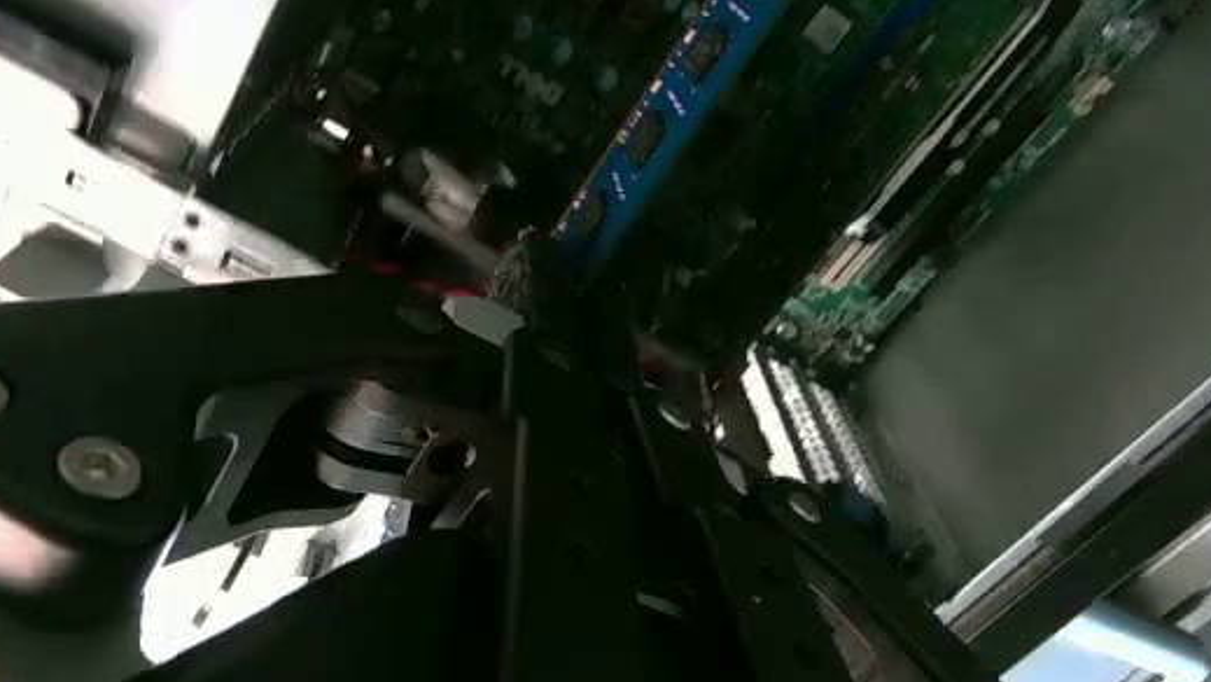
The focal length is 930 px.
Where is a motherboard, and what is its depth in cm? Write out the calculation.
Position in the image: (850, 22)
Edges: (334, 91), (1111, 91)
Apparent span = 1111 - 334 = 777 px
Real span ≈ 27.6 cm
Depth = focal length · real span / apparent span = 930 · 27.6 / 777 = 33.0 cm
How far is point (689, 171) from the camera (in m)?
0.355
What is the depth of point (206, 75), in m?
0.204
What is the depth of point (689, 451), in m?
0.121
